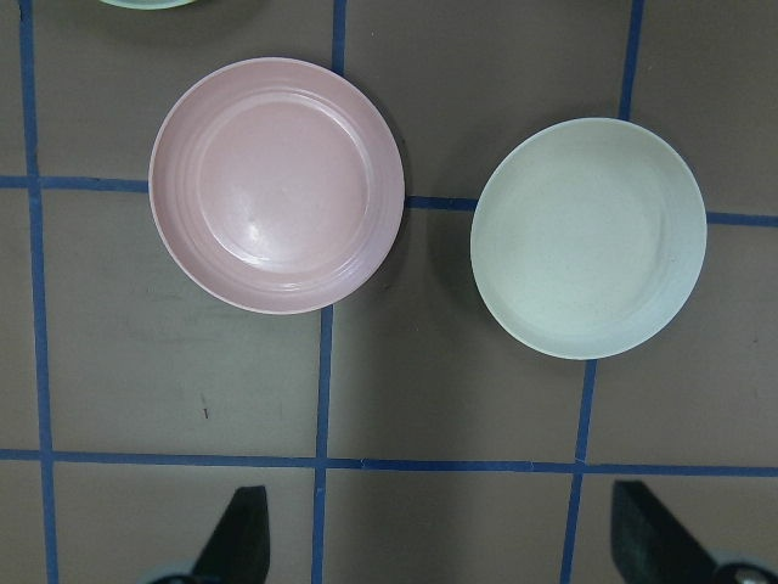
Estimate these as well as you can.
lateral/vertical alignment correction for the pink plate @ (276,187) 11.0 cm to the left / 11.3 cm up
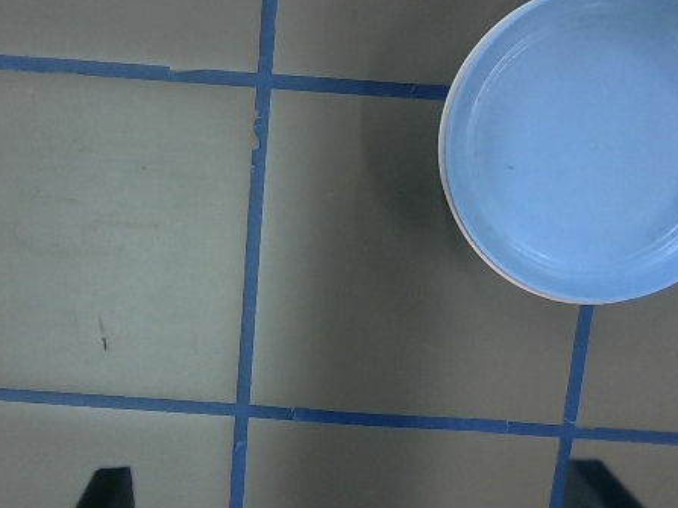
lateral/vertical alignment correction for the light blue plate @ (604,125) 20.2 cm to the right / 9.3 cm up
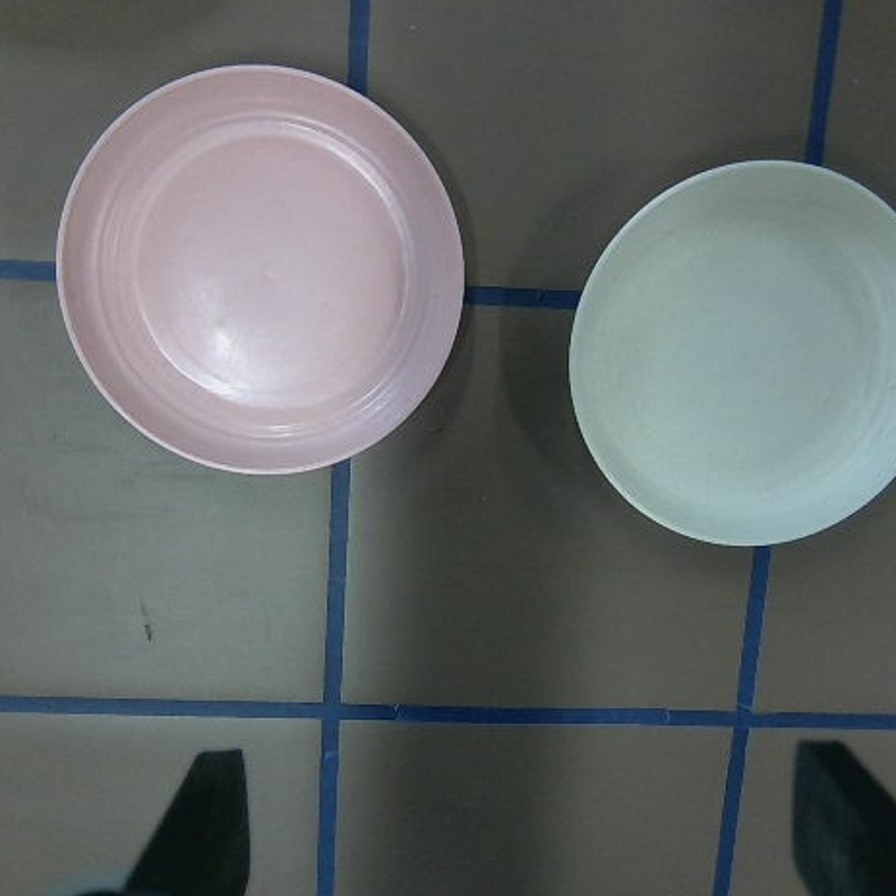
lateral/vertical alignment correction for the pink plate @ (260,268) 11.0 cm to the left / 11.7 cm up
